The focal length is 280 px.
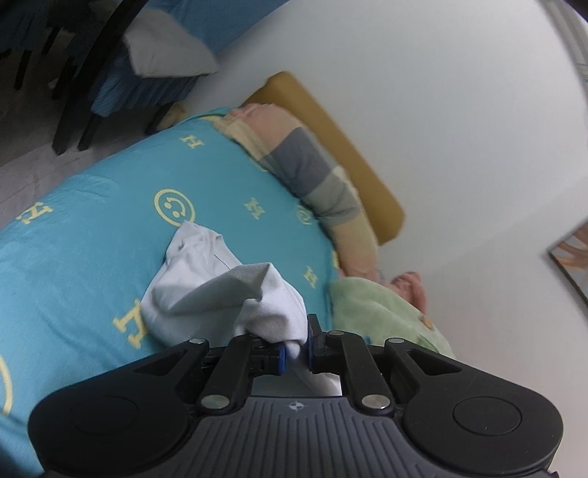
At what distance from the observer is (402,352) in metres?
0.087

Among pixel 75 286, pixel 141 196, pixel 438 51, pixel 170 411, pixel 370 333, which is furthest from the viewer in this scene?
pixel 438 51

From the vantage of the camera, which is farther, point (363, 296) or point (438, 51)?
point (438, 51)

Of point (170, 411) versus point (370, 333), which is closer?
point (170, 411)

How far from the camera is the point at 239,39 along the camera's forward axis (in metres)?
0.881

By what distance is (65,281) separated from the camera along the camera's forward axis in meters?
0.215

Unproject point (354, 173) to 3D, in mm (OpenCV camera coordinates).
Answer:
(226, -326, 1027)

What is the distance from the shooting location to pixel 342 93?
966 millimetres

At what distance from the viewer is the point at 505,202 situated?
1.052 meters

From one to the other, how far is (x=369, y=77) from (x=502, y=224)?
97.4cm

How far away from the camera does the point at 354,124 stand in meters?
1.029

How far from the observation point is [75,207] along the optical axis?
0.855ft

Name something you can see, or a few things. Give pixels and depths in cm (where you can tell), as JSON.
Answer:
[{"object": "teal bedsheet", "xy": [81, 228], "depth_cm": 25.6}, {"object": "tan headboard", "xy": [346, 147], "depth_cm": 100.5}, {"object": "white garment", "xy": [221, 287]}, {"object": "striped pillow", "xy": [316, 177], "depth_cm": 74.6}]

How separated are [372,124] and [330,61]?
317 mm

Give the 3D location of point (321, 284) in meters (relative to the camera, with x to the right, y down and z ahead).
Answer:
(0.060, 0.067, 0.656)

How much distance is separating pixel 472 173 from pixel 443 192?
0.176 metres

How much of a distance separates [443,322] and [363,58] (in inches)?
46.23

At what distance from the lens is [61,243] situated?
8.94 inches
